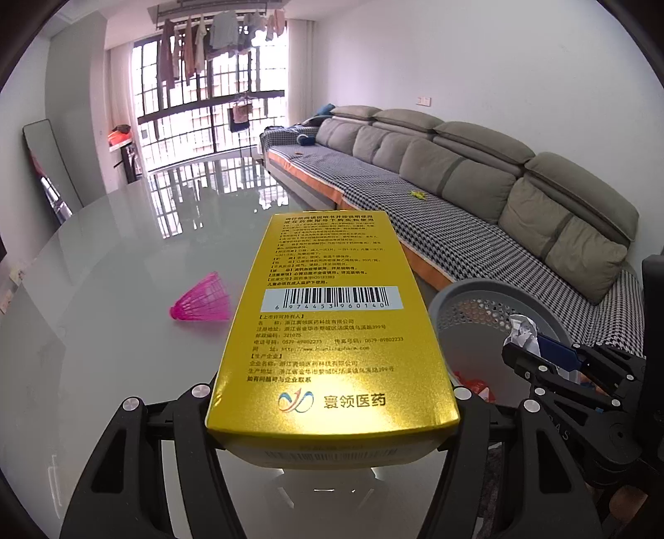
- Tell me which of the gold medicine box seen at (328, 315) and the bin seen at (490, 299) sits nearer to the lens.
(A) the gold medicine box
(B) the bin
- (A) the gold medicine box
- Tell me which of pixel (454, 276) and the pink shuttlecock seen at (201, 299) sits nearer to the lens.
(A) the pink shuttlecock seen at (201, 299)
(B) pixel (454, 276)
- (A) the pink shuttlecock seen at (201, 299)
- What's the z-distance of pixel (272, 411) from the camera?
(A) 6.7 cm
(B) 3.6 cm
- (A) 6.7 cm
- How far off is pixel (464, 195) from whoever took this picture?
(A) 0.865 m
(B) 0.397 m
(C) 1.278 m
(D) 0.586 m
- (C) 1.278 m
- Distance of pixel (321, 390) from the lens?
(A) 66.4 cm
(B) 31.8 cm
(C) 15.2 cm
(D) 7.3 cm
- (D) 7.3 cm
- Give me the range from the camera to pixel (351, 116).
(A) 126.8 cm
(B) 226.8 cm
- (B) 226.8 cm
